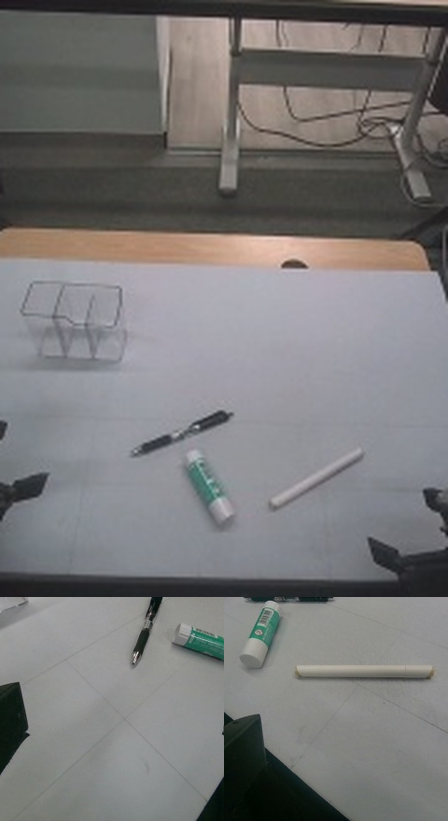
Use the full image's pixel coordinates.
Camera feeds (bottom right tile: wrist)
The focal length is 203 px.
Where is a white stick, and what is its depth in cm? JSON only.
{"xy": [364, 671], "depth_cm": 21.3}
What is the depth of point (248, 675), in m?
0.247
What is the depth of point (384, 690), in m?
0.209
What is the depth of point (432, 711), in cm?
19.2
